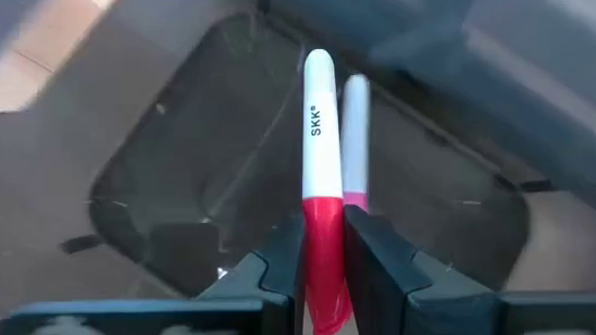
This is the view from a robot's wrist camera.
Seen from the camera, the red cap at (325,253) lies at a depth of 0.100 m.
Seen from the camera, the point at (139,245) lies at a depth of 0.153 m.
Seen from the camera, the point at (66,71) lies at a depth of 0.157 m.
Seen from the camera, the point at (325,44) lies at a depth of 0.163 m.
Seen from the camera, the point at (145,132) lies at a depth of 0.157 m.
Seen from the camera, the point at (113,195) lies at a depth of 0.154 m.
